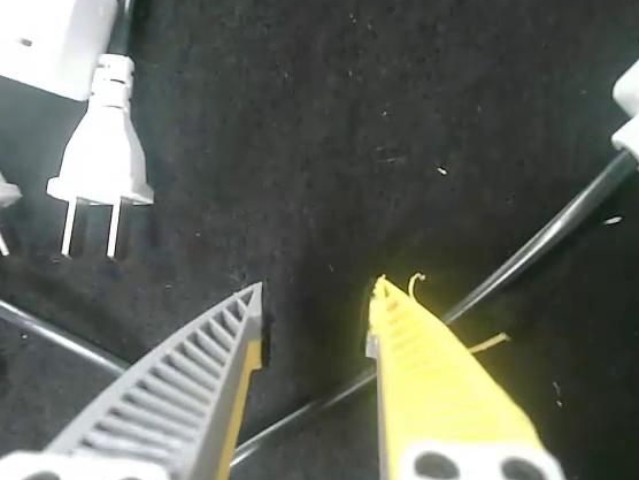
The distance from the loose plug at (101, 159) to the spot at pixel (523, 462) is 11.2 cm.
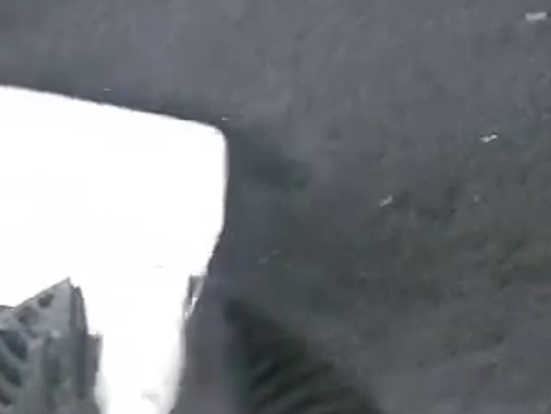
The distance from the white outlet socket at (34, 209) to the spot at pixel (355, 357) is 6.8 cm.
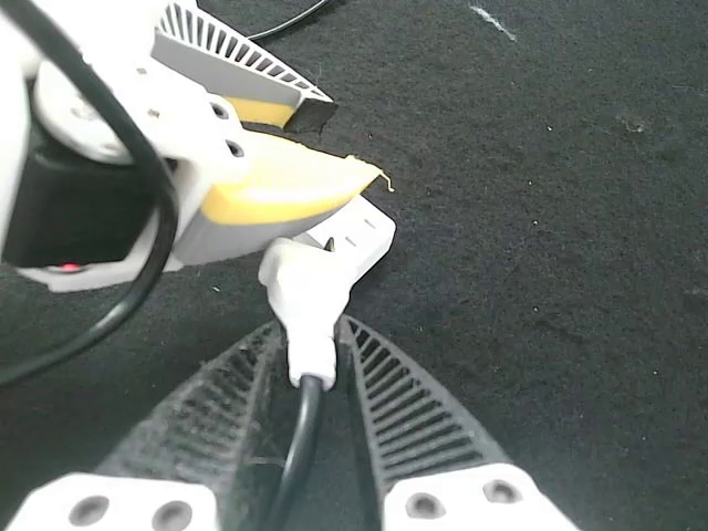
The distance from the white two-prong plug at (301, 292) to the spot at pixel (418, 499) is 6.0 cm.
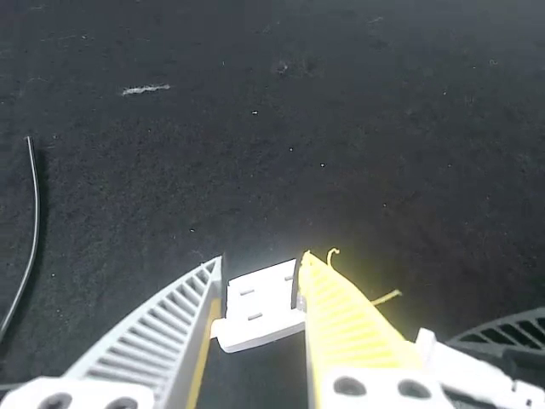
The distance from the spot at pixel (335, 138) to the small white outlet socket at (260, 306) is 13.3 cm.
